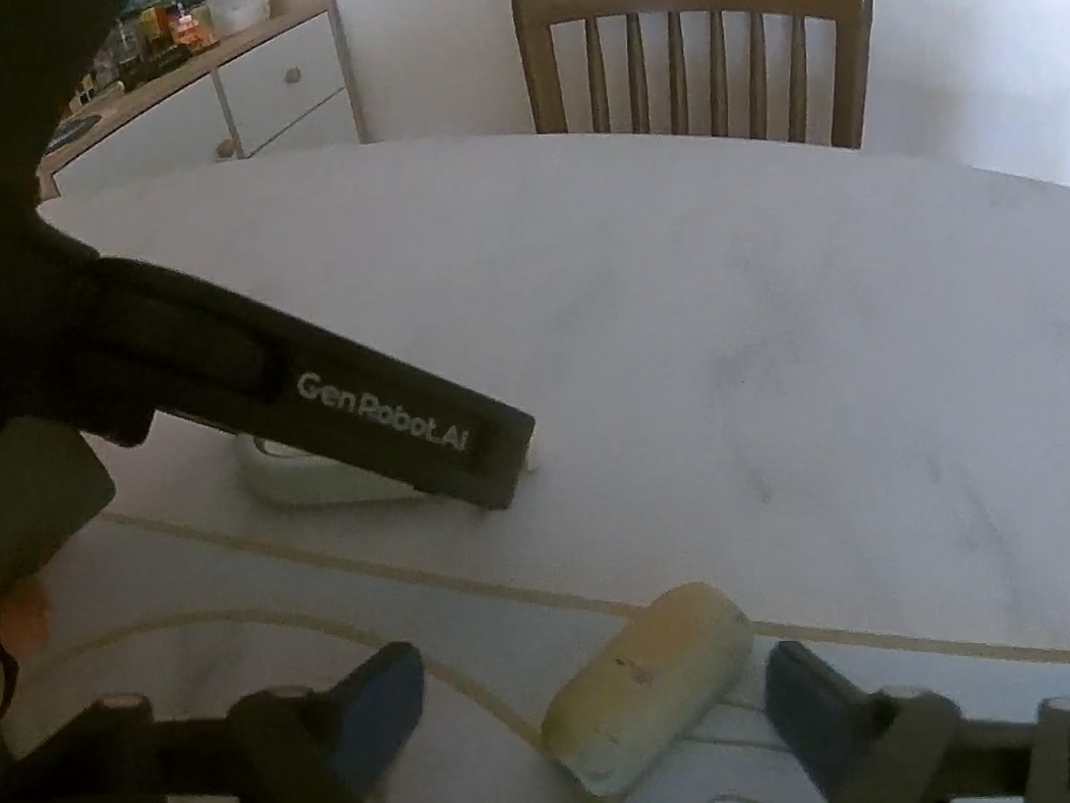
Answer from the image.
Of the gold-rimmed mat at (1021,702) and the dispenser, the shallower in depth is the gold-rimmed mat.
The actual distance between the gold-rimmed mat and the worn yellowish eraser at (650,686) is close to 3 inches.
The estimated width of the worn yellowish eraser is 1 inch.
